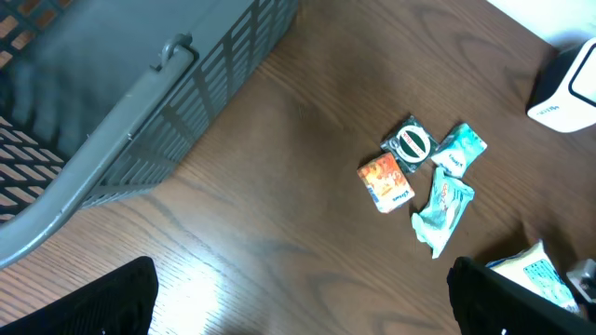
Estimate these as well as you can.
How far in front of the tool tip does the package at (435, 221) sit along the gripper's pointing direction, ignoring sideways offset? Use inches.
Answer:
Close to 11.5 in.
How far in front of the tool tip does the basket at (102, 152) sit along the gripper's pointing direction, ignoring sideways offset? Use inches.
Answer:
Close to 2.5 in.
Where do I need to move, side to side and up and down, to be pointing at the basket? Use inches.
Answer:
Move 3.7 in left and 0.6 in up to align with the basket.
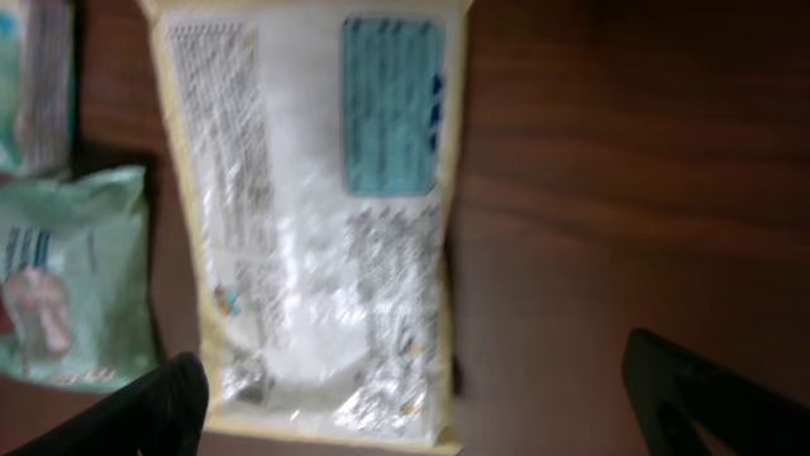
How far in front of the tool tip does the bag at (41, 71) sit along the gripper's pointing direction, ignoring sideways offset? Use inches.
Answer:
Close to 4.0 in.
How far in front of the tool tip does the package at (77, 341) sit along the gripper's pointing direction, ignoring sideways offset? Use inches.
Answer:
Close to 3.0 in.
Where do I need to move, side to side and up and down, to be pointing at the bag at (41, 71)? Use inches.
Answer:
Move 5.7 in left and 2.4 in up to align with the bag at (41, 71).
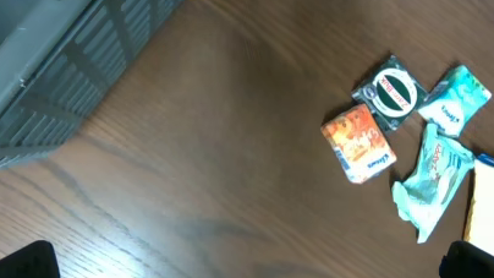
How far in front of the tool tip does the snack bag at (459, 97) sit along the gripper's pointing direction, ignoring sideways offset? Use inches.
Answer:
Close to 13.7 in.
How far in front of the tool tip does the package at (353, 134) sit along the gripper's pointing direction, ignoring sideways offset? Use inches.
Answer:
Close to 12.3 in.
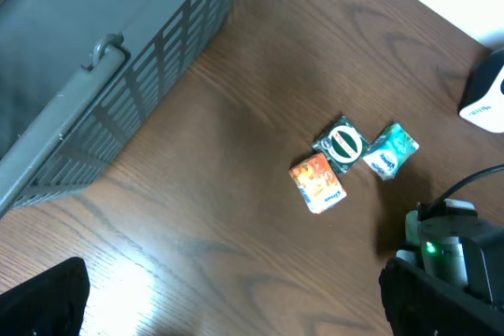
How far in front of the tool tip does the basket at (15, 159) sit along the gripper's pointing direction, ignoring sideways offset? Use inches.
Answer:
Close to 3.2 in.
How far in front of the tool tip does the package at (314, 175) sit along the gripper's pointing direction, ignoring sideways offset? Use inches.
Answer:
Close to 12.2 in.
